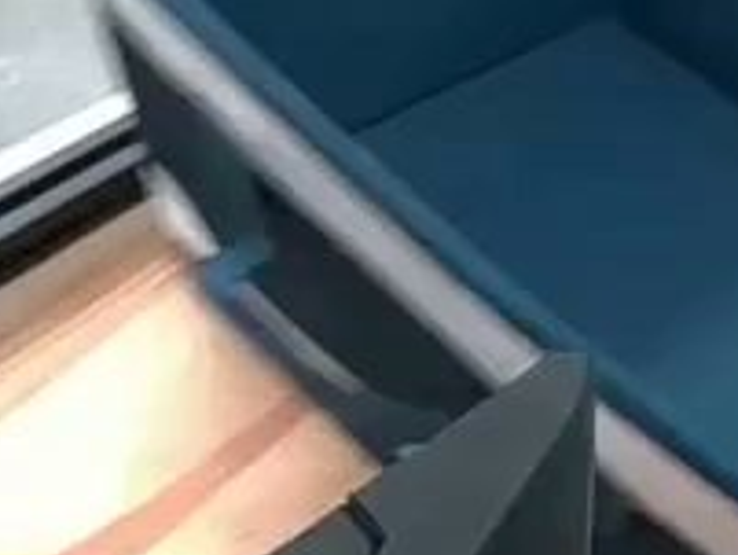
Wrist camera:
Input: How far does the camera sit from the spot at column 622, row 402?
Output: ~239 mm.
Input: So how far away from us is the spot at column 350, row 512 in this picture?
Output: ~78 mm.
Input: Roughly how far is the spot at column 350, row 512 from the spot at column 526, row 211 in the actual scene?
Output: ~382 mm.
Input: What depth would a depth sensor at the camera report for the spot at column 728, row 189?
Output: ~477 mm.
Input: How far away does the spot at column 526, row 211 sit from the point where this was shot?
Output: ~453 mm.
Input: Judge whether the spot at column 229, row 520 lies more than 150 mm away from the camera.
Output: Yep.
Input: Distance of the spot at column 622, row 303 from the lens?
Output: ~427 mm.
